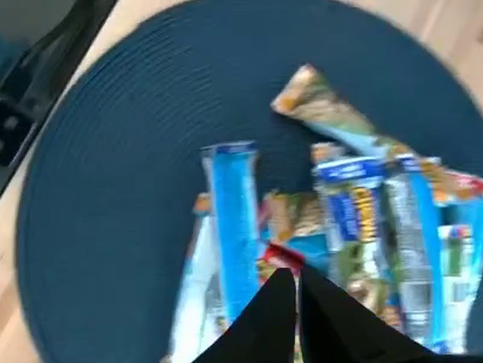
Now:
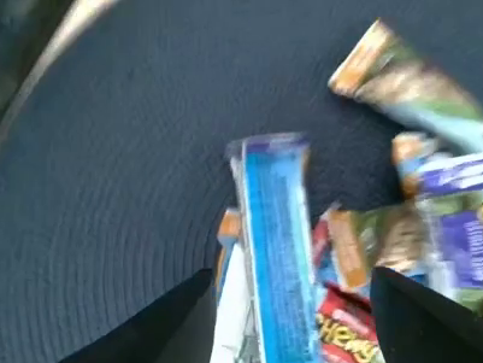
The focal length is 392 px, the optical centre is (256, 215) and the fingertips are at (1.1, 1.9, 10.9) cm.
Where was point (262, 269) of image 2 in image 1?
[224, 230]
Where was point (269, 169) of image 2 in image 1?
[229, 166]
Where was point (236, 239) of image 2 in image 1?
[207, 212]
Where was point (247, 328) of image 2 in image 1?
[214, 270]
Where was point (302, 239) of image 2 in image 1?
[251, 212]
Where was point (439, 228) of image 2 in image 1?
[328, 203]
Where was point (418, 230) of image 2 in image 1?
[319, 205]
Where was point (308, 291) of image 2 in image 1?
[254, 244]
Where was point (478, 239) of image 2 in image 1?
[350, 209]
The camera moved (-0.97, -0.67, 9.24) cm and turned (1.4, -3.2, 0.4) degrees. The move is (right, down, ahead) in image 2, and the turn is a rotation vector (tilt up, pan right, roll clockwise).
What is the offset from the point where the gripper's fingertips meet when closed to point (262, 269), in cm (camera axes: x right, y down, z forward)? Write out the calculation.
Match in image 1: (224, 230)
Lens distortion: small
Corrected for the turn = (224, 230) rotated by (-1.4, 3.2, -0.4) degrees = (246, 240)
Parallax in y = 240 − 269 = -29 px
Pixels from centre = 240 − 215 = 25 px
Depth = (focal length × move down − pixels from centre × move ahead) / parallax = (392 × (-0.67) − 25 × 9.24) / (-29) = (-262.64 − 231) / (-29) = -493.64 / (-29) = 17.0 cm
Right of the camera = (x − centre x) × depth / focal length = (262 − 256) × 17.0 / 392 = 0.3 cm
Down from the camera = (y − centre y) × depth / focal length = (269 − 215) × 17.0 / 392 = 2.3 cm
From the fingertips = (right, down, depth) − fingertips = (0.3, 2.3, 17.0) − (1.1, 1.9, 10.9) = (-0.8, 0.4, 6.1) cm
Would the fingertips close on that exact spot? no
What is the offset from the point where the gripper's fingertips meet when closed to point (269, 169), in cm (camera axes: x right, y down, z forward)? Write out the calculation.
Match in image 1: (229, 166)
Lens distortion: small
Corrected for the turn = (229, 166) rotated by (-1.4, 3.2, -0.4) degrees = (251, 176)
Parallax in x = 251 − 269 = -18 px
Pixels from centre = 251 − 256 = -5 px
Depth = (focal length × move right − pixels from centre × move ahead) / parallax = (392 × (-0.97) − (-5) × 9.24) / (-18) = (-380.24 − (-46.2)) / (-18) = -334.04 / (-18) = 18.6 cm
Right of the camera = (x − centre x) × depth / focal length = (269 − 256) × 18.6 / 392 = 0.6 cm
Down from the camera = (y − centre y) × depth / focal length = (169 − 215) × 18.6 / 392 = -2.2 cm
From the fingertips = (right, down, depth) − fingertips = (0.6, -2.2, 18.6) − (1.1, 1.9, 10.9) = (-0.5, -4.1, 7.7) cm
Would the fingertips close on that exact spot? no
